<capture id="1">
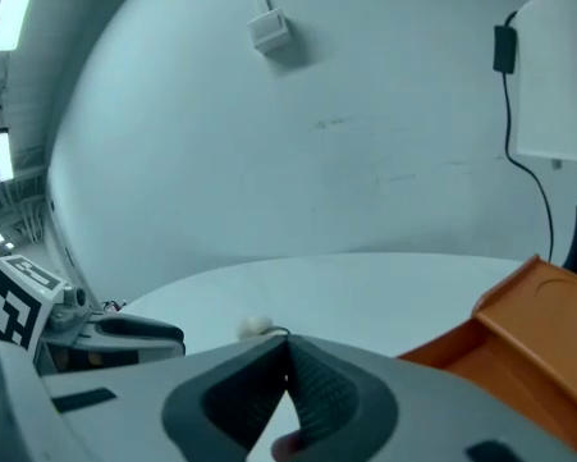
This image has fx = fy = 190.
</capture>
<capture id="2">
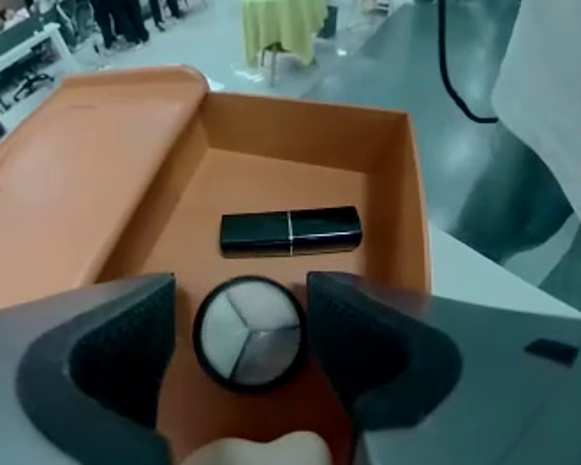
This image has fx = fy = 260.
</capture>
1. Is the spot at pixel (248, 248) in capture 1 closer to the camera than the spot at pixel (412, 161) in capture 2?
no
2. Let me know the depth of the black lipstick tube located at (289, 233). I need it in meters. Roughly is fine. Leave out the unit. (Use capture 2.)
0.14
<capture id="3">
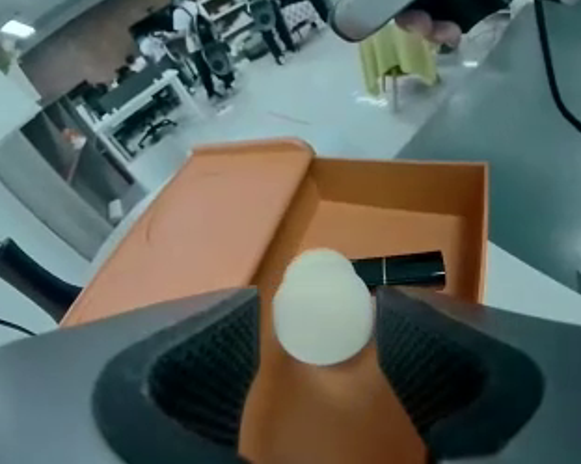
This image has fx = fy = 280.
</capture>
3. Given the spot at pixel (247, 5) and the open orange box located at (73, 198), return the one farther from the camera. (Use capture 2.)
spot at pixel (247, 5)
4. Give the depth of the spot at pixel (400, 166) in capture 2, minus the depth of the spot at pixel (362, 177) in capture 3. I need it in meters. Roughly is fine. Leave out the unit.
-0.07
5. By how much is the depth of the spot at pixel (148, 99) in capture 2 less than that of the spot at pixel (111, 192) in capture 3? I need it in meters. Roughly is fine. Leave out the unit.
1.13
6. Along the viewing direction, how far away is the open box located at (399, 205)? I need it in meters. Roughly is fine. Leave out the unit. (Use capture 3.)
0.21
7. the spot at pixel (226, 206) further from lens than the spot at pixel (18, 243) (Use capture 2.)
yes
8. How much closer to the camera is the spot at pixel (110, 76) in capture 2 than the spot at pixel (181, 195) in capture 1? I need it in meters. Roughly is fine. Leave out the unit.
0.48
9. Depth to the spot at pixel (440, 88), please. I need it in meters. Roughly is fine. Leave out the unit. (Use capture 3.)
1.76
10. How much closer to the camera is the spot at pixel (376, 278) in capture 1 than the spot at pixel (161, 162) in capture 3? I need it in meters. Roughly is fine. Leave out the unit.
1.04
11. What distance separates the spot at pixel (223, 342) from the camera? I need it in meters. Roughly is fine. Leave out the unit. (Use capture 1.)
0.28
